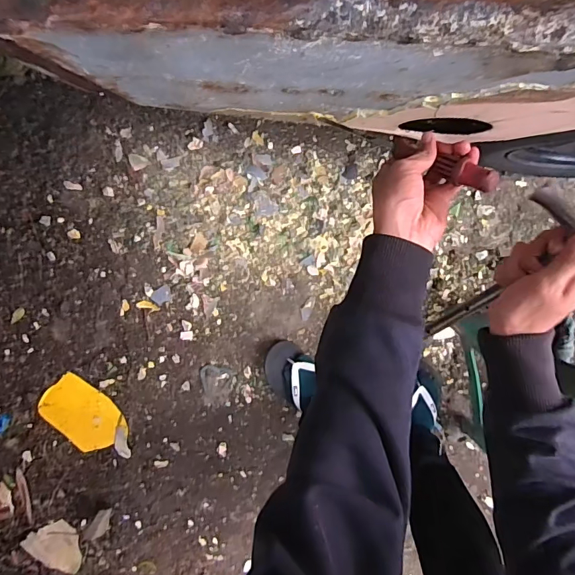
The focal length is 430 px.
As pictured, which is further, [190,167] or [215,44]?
[190,167]

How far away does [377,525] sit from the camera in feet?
1.025

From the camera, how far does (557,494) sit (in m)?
0.348

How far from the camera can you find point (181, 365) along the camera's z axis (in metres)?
1.068

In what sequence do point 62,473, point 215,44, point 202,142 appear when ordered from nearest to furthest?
point 215,44 < point 202,142 < point 62,473

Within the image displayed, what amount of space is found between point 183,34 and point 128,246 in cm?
82.9

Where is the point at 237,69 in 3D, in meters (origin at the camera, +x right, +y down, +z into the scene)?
(-0.043, -0.189, 0.364)

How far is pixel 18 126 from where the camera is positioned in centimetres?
104.7

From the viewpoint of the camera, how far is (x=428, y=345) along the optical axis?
1.094 metres

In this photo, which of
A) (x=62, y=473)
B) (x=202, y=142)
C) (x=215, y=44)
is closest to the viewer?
(x=215, y=44)

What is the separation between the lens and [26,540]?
1118 mm

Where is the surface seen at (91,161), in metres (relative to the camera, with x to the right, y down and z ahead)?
(-0.476, -0.307, 1.038)

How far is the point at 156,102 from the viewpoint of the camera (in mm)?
482

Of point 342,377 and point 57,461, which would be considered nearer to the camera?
point 342,377

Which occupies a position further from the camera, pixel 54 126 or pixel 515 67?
pixel 54 126

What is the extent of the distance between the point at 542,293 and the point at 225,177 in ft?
2.687

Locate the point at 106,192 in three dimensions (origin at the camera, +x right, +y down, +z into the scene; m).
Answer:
(-0.439, -0.234, 1.045)

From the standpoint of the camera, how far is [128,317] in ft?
3.517

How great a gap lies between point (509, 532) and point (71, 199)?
107.5 cm

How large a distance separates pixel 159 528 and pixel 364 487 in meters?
0.981

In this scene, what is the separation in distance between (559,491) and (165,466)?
95.8cm

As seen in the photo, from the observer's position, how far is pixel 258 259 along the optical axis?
3.423ft

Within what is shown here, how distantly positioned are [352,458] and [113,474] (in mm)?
981
